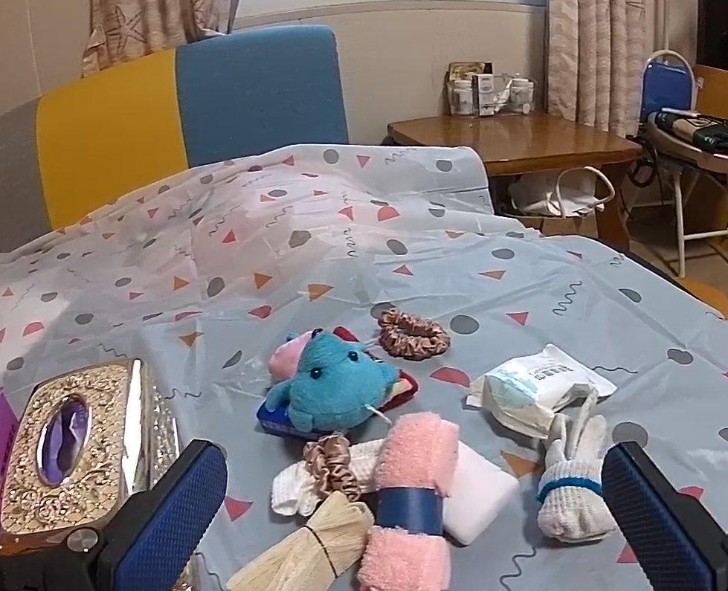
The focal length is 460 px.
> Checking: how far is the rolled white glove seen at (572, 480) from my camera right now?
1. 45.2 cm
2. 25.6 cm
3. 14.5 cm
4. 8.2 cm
2
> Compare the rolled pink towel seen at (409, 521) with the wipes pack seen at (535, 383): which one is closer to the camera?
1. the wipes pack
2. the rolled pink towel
2
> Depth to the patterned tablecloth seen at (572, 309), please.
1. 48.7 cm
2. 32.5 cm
1
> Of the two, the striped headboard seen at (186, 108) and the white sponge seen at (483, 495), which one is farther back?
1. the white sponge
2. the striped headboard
2
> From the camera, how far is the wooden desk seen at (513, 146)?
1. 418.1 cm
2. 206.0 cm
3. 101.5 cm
3
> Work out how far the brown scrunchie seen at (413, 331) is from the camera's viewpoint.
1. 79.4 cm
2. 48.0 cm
2
